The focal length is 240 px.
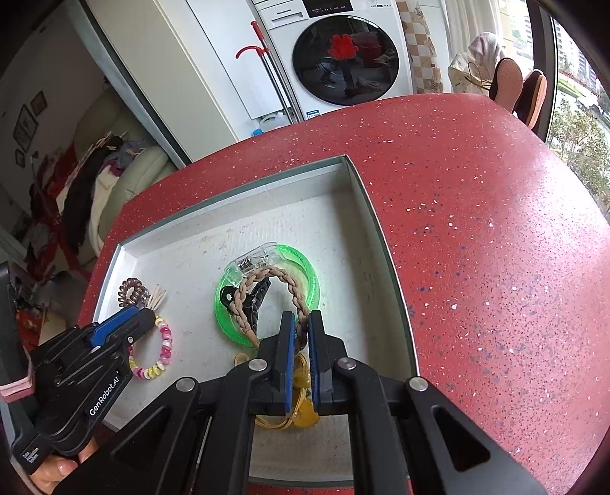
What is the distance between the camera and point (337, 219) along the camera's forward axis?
184mm

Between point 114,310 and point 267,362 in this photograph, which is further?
point 114,310

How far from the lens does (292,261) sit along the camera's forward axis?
0.158 m

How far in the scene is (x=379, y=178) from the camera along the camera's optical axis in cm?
19.8

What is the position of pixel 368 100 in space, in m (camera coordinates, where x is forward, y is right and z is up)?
(0.932, 0.350, 0.793)

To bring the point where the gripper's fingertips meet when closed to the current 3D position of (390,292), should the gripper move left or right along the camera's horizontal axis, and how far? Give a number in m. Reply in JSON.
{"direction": "right", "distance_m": 0.048}

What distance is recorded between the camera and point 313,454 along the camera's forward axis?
0.329ft

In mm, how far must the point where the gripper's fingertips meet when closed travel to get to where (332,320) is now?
24

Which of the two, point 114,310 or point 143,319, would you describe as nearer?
point 143,319

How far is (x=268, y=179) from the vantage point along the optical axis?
0.190m

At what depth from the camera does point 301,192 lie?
0.200 m

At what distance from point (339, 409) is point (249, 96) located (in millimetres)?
1302

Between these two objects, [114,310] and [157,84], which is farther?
[157,84]

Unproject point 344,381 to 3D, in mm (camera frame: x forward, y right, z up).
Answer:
(68, 15, -39)

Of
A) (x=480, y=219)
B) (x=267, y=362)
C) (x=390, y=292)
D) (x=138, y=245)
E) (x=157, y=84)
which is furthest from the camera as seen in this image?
(x=157, y=84)

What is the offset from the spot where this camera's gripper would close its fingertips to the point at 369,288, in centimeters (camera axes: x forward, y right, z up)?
(1.5, 4.4, 1.9)

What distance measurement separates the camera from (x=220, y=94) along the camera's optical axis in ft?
2.512

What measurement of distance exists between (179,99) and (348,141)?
2.794ft

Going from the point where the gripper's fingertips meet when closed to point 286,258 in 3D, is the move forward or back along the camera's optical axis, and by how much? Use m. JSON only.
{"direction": "forward", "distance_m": 0.032}

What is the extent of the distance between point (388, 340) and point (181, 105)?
3.389ft

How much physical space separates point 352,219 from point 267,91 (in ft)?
3.767

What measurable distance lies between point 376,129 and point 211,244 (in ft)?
0.764

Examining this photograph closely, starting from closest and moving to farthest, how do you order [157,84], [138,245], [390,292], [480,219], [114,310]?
[390,292] < [480,219] < [114,310] < [138,245] < [157,84]

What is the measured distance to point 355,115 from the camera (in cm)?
27.6

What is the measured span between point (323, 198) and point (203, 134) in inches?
35.84

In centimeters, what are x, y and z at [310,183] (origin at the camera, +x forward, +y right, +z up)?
(19.3, 1.1, 6.5)

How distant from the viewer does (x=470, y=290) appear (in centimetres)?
12.2
